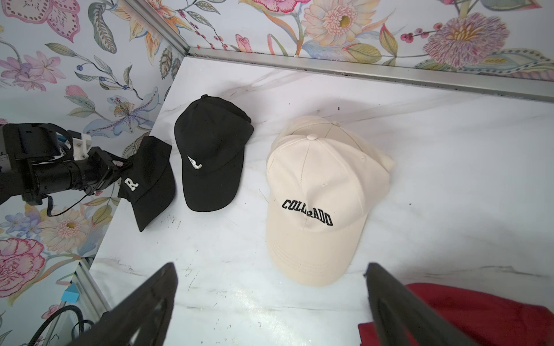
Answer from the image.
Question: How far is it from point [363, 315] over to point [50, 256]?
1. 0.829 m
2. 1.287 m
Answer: 1. 0.829 m

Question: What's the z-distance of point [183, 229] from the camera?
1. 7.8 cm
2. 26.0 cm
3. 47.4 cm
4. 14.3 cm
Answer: 3. 47.4 cm

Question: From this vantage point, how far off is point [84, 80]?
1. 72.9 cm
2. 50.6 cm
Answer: 2. 50.6 cm

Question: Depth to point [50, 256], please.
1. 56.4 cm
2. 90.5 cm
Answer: 1. 56.4 cm

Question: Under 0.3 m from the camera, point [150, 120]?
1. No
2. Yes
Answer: 1. No

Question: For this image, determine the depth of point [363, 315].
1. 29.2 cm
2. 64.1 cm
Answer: 1. 29.2 cm

